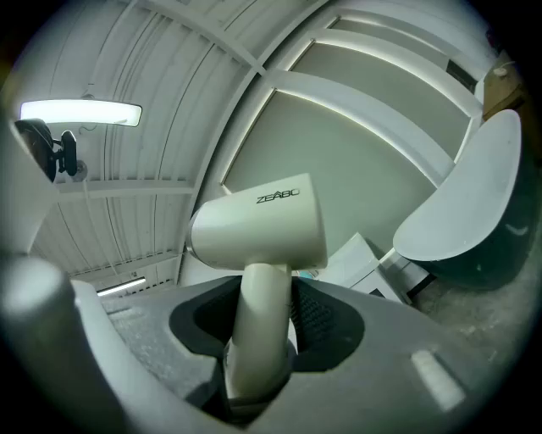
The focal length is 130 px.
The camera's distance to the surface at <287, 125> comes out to 49.6in.
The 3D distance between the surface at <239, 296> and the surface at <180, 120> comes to 73.3in.
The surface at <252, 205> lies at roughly 3.8in from the camera.
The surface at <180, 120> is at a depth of 43.3in.
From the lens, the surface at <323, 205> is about 46.5in away.
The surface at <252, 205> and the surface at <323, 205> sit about 47.4in from each other.
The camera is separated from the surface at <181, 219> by 86.7in.
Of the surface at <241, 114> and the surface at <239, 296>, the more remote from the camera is the surface at <241, 114>.
